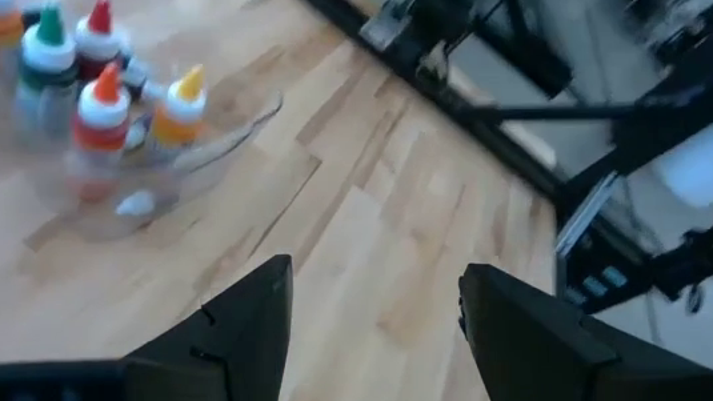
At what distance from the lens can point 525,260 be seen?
619mm

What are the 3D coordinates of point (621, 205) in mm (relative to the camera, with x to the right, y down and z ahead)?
(505, 10, 834)

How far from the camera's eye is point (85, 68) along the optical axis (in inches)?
11.95

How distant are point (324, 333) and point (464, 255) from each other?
0.792 ft

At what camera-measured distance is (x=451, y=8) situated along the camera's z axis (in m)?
0.625

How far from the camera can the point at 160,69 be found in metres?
0.447

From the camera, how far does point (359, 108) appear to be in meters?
0.606

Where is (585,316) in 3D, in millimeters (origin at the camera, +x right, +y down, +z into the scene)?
(39, 20, 75)

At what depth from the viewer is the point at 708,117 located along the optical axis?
588 millimetres

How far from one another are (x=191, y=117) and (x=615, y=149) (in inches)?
25.16

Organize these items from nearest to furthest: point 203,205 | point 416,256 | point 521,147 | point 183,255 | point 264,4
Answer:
point 183,255 → point 203,205 → point 416,256 → point 264,4 → point 521,147

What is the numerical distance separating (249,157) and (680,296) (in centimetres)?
81.4

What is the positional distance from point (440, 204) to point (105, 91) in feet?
1.388

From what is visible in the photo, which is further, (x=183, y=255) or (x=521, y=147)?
(x=521, y=147)

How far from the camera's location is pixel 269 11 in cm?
62.1

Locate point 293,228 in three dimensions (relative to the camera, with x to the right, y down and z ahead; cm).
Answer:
(-6.2, 2.8, 42.6)

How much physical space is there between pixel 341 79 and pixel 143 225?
0.374 meters

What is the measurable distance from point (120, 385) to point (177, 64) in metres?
0.493

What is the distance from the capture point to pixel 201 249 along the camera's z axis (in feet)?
1.182

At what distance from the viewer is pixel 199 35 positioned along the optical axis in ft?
1.676

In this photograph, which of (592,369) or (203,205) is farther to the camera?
(203,205)

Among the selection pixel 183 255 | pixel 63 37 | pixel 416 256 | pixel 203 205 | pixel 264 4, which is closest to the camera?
pixel 63 37

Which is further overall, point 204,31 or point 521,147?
point 521,147
